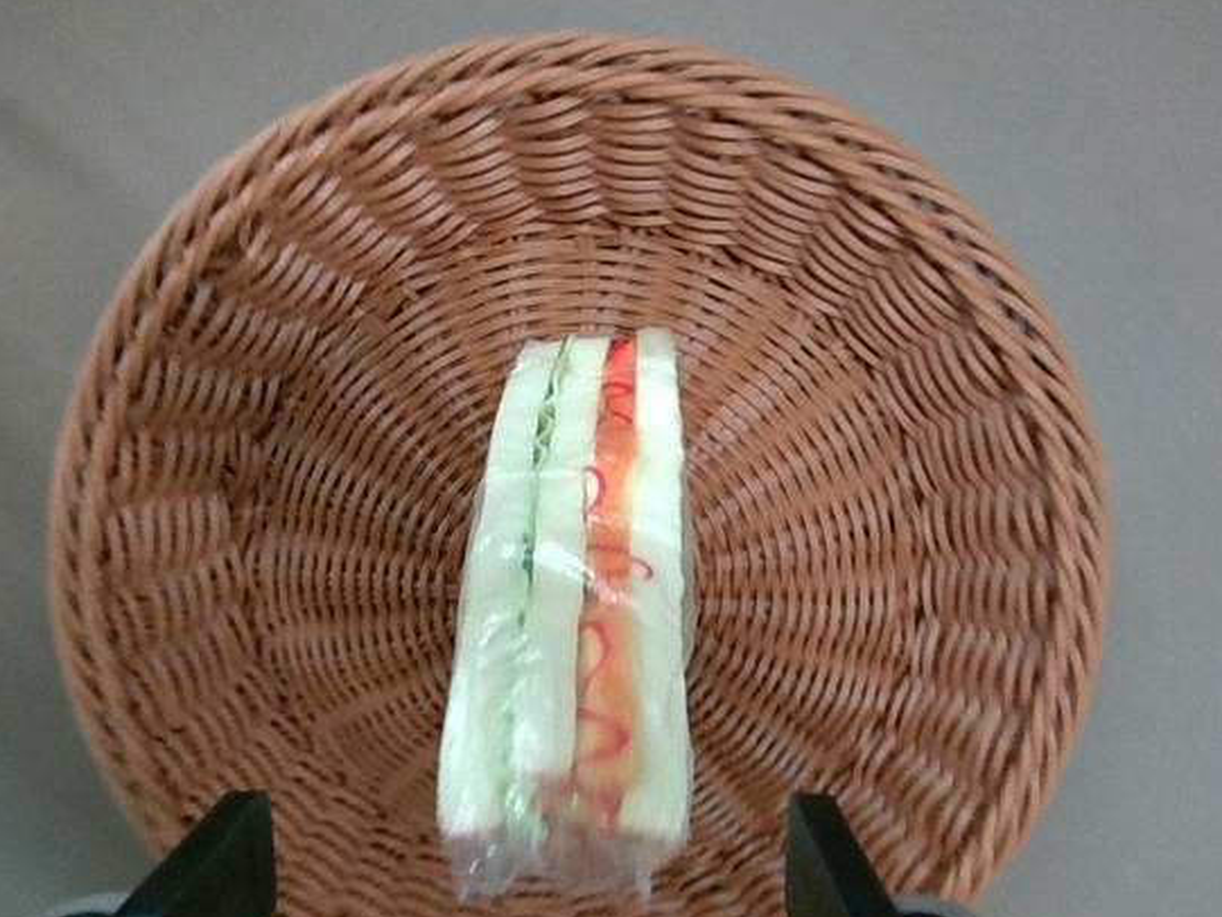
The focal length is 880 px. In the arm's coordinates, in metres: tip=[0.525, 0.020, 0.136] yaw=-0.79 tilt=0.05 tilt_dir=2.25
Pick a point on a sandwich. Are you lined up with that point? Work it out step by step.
Sandwich: pixel (563, 617)
Spot straight below the gripper: (541, 789)
Gap right in the picture ≈ 0.003 m
Gap up in the picture ≈ 0.027 m
Picture right, in the arm's axes = (cos(yaw), sin(yaw)) = (cos(-0.79), sin(-0.79)) = (0.704, -0.710)
Picture up, in the arm's axes = (-sin(yaw), cos(yaw)) = (0.710, 0.704)
Move = gap right * picture right + gap up * picture up = 0.003 * (0.704, -0.710) + 0.027 * (0.710, 0.704) = (0.021, 0.017) m
Goal = tip + move = (0.525, 0.020) + (0.021, 0.017) = (0.546, 0.037) m
Distance to move = sqrt(0.021^2 + 0.017^2) = 0.027 m
Lined up (within 0.02 m)? 0.027 >= 0.02, so no
